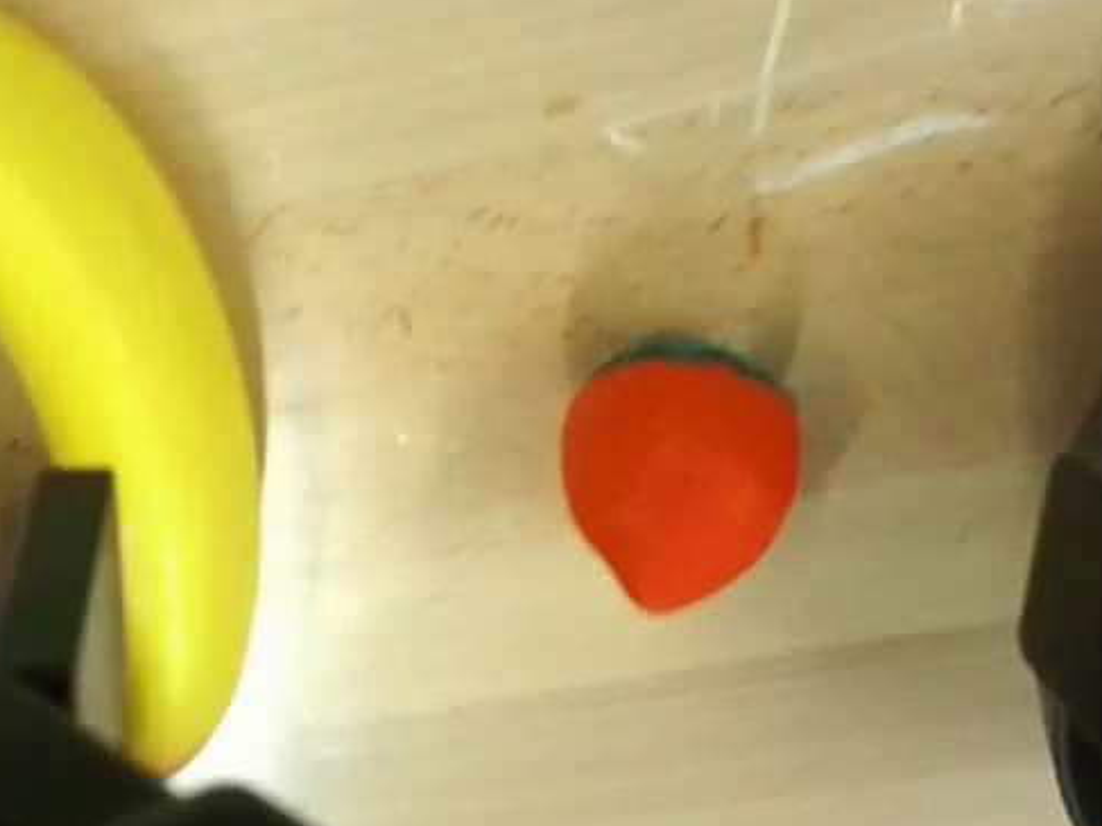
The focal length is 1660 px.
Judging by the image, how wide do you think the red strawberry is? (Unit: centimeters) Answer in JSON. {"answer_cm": 4}
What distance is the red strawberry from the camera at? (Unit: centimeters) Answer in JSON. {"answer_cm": 29}
